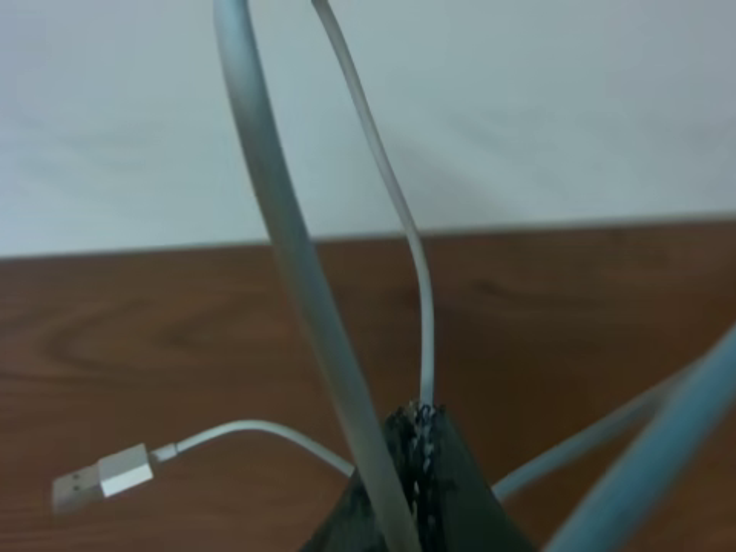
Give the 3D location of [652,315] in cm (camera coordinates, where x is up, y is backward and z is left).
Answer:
(-4.1, -49.4, -29.6)

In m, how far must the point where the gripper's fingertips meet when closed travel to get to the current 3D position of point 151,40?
0.37

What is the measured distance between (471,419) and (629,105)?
0.32 m

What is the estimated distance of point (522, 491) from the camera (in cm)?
39.8

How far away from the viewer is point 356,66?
386 mm

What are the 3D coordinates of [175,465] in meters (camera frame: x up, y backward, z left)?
(-0.156, -0.420, 0.157)

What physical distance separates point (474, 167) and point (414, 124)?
0.269ft

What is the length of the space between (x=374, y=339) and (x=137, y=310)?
239 millimetres

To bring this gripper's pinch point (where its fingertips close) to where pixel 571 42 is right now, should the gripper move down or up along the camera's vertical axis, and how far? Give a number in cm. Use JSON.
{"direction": "up", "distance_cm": 21.9}

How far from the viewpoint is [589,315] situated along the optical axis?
19.53 inches

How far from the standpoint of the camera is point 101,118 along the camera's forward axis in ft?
1.34

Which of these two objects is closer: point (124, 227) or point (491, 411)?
point (491, 411)

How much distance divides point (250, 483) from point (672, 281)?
47.0 centimetres

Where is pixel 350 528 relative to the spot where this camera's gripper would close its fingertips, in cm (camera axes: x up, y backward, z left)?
(0.4, 3.5, 0.9)

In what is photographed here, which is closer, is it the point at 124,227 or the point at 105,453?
the point at 105,453

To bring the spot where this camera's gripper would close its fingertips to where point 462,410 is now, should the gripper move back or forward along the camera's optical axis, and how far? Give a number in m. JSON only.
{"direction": "forward", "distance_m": 0.347}

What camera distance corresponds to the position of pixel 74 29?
35.1 cm

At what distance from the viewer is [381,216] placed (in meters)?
0.52

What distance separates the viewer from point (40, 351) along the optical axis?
486 mm

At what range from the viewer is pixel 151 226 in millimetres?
508

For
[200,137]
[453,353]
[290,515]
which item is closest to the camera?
[290,515]

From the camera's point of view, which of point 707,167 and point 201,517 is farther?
point 707,167

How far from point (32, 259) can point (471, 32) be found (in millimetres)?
498

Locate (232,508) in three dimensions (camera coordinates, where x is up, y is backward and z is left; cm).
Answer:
(-18.3, -39.9, 10.6)

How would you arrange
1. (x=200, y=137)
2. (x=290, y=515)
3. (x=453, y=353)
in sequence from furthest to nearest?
(x=453, y=353)
(x=200, y=137)
(x=290, y=515)

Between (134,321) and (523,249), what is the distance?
413 mm

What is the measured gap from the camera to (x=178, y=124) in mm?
413
